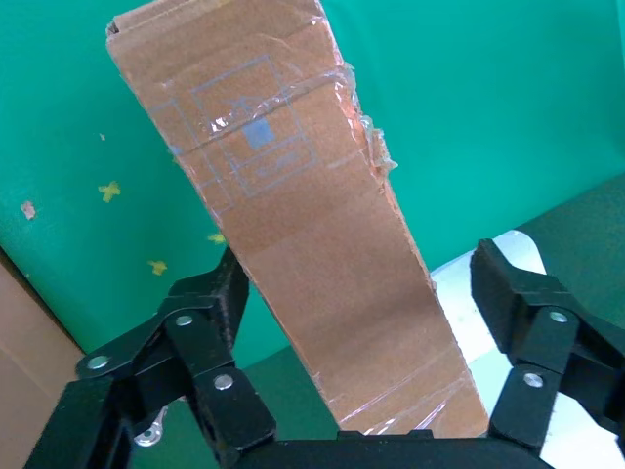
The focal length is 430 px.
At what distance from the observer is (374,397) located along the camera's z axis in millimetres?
144

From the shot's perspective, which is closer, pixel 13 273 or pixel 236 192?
pixel 236 192

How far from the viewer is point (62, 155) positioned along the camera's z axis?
30.7cm

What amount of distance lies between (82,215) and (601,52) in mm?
465

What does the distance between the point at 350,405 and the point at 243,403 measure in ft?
0.223

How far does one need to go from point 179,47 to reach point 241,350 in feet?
1.079

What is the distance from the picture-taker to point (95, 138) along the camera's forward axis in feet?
1.010

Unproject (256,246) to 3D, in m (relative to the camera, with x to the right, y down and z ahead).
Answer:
(-0.016, 0.004, 0.125)

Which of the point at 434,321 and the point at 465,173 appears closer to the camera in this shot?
the point at 434,321

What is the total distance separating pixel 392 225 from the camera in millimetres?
130

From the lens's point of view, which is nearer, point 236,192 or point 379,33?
point 236,192

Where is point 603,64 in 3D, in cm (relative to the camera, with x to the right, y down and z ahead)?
(27.0, -15.7, 38.0)

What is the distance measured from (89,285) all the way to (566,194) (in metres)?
0.451

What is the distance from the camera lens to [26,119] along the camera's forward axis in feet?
0.965

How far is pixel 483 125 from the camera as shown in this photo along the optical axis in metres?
0.372

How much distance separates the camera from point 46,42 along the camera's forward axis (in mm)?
281

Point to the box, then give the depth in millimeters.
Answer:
[300,195], 123 millimeters

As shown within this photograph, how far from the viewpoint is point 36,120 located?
29.6 centimetres
